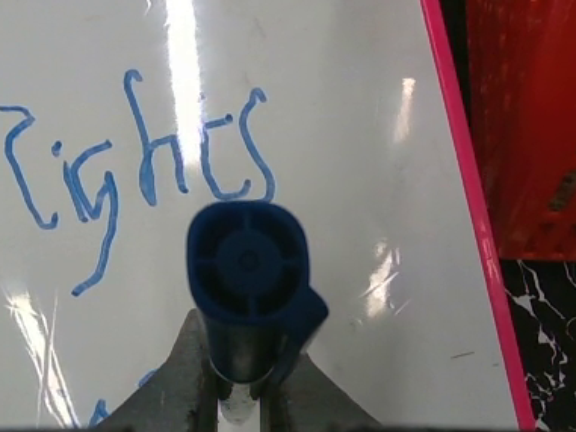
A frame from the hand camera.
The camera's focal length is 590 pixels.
Q: How far back from the lens is point <334, 21> in millimeters?
A: 209 millimetres.
Q: How far off is point <431, 373> from whoever took this picture in millimeters?
A: It's about 221 millimetres away.
Q: How far into the scene is point <324, 115>, counting from the camera in millimeters?
A: Depth: 211 millimetres.
Q: Taking depth into account, what's the distance between point <345, 286> and point <324, 115> in millimeters?
A: Close to 61 millimetres.
Q: Work out how far point <277, 91> is from the camera's viewpoint. (in millimeters)
A: Roughly 210 millimetres from the viewpoint.
Q: Is the separation between point <41, 18> and the camera under 300 millimetres? Yes or no?
A: yes
Q: Point <369, 393>: less than 400 millimetres from camera? Yes or no?
A: yes
Q: Is the gap between the camera and point <345, 286> smaller than 400 millimetres? Yes or no?
A: yes
